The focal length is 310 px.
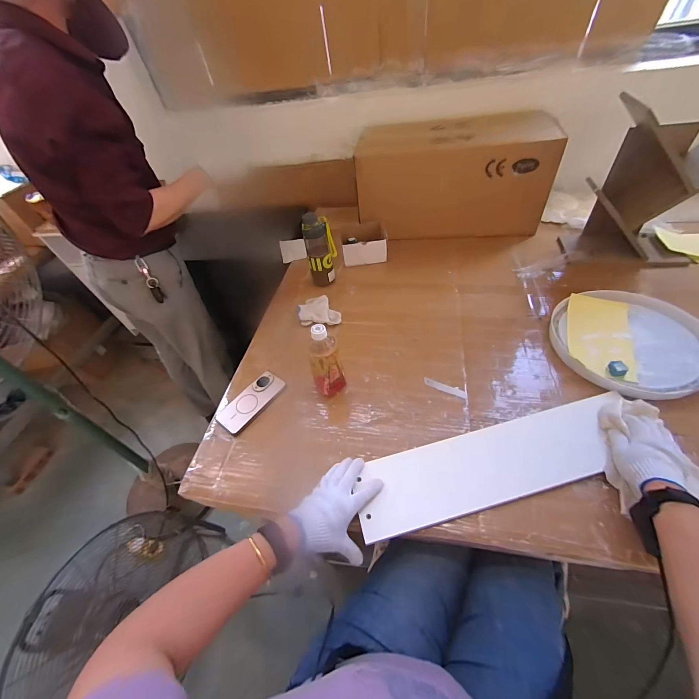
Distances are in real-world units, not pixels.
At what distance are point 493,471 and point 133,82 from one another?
1.83m

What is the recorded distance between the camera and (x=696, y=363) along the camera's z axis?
0.67 meters

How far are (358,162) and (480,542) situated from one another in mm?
1071

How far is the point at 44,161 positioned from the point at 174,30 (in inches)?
34.83

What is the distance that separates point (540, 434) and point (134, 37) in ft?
6.30

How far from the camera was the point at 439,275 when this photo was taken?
0.98 m

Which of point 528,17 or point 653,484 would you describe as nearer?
point 653,484

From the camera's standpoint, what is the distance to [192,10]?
1.13 metres

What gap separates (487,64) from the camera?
1139 mm

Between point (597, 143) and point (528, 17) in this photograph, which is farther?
point (597, 143)

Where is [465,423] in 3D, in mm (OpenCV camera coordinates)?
(236, 150, 633)

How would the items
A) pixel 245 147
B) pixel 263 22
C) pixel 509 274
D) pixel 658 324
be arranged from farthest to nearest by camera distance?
pixel 245 147
pixel 263 22
pixel 509 274
pixel 658 324

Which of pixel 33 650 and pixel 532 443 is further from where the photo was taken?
pixel 33 650

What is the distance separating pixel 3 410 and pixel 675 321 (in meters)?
3.04

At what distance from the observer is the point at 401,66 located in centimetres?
112.8

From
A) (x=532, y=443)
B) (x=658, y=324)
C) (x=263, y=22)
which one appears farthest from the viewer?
(x=263, y=22)

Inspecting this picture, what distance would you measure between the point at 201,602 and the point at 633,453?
26.88 inches

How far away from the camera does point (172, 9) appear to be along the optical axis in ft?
3.73

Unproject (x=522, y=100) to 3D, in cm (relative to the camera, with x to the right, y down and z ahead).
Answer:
(66.8, -96.4, 120.0)

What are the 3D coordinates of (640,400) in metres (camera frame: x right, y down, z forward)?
(0.558, 0.097, 0.594)

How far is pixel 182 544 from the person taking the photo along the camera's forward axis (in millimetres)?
1253

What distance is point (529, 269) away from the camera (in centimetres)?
98.3

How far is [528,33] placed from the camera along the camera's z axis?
41.71 inches
